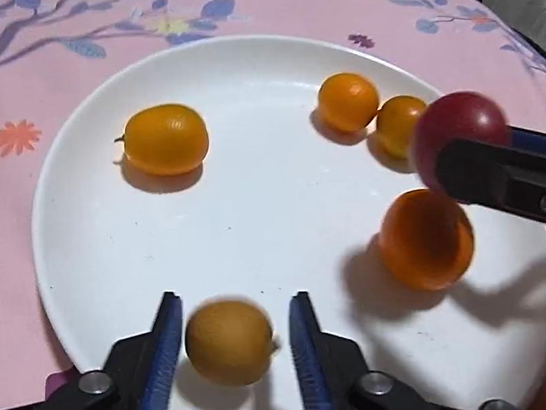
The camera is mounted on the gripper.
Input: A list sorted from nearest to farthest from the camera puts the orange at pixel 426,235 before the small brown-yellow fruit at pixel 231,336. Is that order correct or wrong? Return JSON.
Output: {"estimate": "wrong"}
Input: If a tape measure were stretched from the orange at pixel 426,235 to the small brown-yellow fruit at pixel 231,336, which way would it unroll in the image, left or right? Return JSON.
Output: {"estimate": "left"}
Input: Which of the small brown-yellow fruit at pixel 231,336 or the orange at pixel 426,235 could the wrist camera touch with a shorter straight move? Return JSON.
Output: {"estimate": "the small brown-yellow fruit"}
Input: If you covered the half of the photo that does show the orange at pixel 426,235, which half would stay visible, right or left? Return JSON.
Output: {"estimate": "left"}
